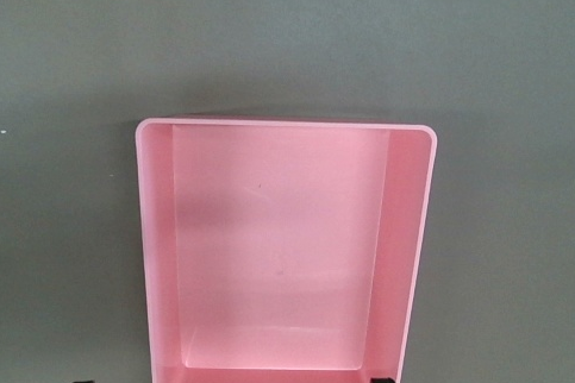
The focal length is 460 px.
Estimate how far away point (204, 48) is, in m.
0.43
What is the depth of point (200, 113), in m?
0.45
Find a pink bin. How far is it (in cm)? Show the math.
Location: (400, 253)
Opposite edges: (145, 277), (415, 281)
Size in the image = √((415 − 145)² + (281 − 277)²) = 270 px
Real size ≈ 24.1 cm
Distance from the camera = focal length × real size ÷ size in the image = 460 × 24.1 ÷ 270 = 41.1 cm
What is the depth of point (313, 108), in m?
0.45
